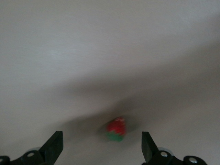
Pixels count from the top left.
### Measure the width of the green cap at pixel (116, 129) from the image. (Unit: millimetres) Answer in a sentence.
It's about 32mm across.

### Estimate the distance between the camera and the green cap at pixel (116, 129). (Unit: millimetres) Answer in a sentence.
It's about 201mm away.

